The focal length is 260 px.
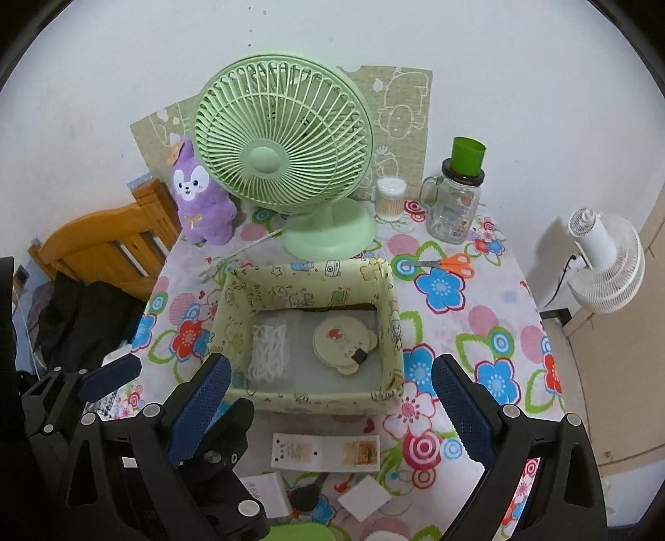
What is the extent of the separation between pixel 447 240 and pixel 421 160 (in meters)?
0.17

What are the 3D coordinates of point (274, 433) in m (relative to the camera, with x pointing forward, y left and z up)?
(0.270, 0.069, -0.181)

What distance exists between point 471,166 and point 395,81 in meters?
0.20

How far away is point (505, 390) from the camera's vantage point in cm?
26.4

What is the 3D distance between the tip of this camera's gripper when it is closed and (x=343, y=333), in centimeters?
19.8

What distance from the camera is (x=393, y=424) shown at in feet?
0.87

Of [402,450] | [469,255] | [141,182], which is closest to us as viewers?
[402,450]

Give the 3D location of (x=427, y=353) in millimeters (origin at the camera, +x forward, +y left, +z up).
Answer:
(314, -128, -92)

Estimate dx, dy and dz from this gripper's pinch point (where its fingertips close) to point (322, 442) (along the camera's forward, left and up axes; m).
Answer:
(0.115, 0.010, -0.137)

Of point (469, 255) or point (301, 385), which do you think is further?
point (469, 255)

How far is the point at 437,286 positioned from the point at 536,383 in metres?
0.22

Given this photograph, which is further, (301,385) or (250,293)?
(250,293)

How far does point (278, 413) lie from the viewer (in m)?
0.29

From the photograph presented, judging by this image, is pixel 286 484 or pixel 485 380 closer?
pixel 286 484

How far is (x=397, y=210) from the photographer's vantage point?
45.5 cm

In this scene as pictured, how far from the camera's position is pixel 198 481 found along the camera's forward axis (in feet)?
0.21

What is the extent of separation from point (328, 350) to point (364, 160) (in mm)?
228

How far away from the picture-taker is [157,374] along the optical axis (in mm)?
322

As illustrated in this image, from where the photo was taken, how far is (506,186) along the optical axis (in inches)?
18.31

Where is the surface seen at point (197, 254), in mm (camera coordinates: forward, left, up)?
(475, 274, 62)

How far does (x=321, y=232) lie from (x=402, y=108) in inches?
10.81

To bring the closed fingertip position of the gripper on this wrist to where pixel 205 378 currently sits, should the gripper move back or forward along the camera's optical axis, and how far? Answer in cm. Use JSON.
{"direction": "back", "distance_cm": 4.2}

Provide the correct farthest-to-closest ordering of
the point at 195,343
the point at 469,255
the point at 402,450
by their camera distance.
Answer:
the point at 469,255, the point at 195,343, the point at 402,450

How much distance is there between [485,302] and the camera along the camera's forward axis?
0.35m

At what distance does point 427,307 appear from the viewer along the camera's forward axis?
0.36 m

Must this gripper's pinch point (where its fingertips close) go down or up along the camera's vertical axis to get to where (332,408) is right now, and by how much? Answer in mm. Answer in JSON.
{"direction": "down", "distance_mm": 78}

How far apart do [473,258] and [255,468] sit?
46.7 centimetres
